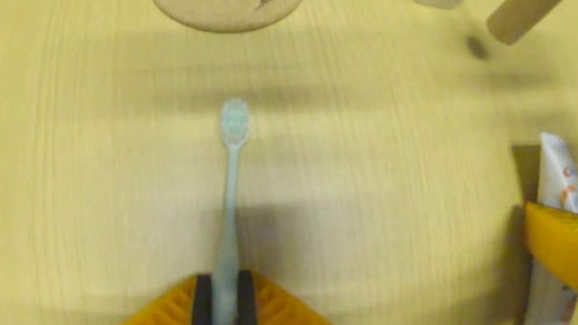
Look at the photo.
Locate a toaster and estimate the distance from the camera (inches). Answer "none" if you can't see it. none
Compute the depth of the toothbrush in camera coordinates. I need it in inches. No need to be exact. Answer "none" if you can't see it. 7 inches
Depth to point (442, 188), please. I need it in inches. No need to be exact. 7 inches
